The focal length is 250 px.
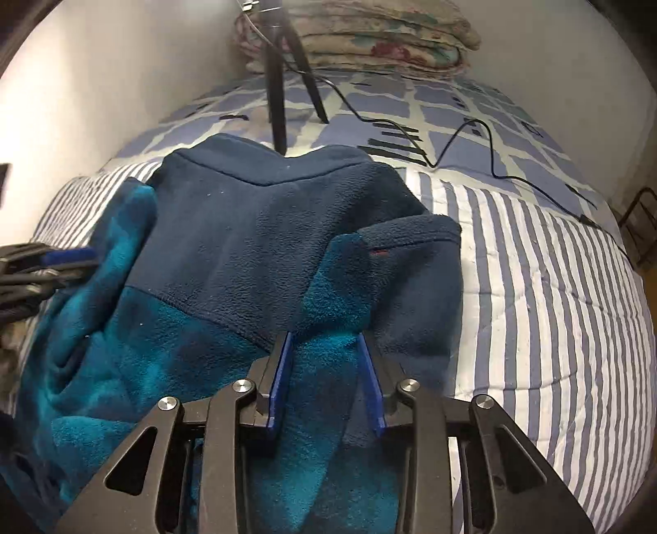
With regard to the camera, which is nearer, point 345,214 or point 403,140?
point 345,214

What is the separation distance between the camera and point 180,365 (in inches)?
4.49

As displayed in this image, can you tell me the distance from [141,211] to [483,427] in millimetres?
263

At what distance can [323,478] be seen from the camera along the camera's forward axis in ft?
0.27

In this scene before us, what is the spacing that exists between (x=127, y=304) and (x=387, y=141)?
1.024 feet

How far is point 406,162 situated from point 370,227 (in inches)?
6.13

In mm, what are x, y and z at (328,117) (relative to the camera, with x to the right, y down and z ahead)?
(10, -229, 323)

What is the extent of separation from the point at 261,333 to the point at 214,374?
0.111ft

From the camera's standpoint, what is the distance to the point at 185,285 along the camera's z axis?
13.6 centimetres

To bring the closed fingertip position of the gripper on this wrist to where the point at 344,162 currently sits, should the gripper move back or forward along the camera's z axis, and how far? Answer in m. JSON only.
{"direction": "forward", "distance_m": 0.040}

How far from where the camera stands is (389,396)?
0.236 ft

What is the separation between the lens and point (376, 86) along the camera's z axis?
436 millimetres

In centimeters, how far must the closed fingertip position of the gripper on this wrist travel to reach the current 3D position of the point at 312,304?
2.2

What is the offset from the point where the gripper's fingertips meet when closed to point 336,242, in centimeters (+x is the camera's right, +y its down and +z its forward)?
(0.6, -5.3, 0.6)

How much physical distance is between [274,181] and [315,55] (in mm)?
686

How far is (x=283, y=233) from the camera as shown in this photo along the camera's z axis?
148mm

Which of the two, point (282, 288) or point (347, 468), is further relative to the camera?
point (282, 288)

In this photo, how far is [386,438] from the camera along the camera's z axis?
6.3 cm

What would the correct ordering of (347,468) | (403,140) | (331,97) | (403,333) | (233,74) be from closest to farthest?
(347,468)
(403,333)
(403,140)
(331,97)
(233,74)

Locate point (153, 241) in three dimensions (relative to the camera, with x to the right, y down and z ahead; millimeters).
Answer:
(-132, -24, 166)

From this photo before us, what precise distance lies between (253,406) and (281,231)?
0.10m

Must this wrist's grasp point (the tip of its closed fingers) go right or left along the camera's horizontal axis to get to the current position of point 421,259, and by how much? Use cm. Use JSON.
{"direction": "right", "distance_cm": 5.4}

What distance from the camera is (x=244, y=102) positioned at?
44.1 cm

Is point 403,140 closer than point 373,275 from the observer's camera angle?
No

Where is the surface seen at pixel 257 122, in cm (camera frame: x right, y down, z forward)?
(-10.8, -25.3, 36.2)

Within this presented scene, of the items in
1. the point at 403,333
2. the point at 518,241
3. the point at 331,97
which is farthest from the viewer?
the point at 331,97

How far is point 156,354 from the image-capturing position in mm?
117
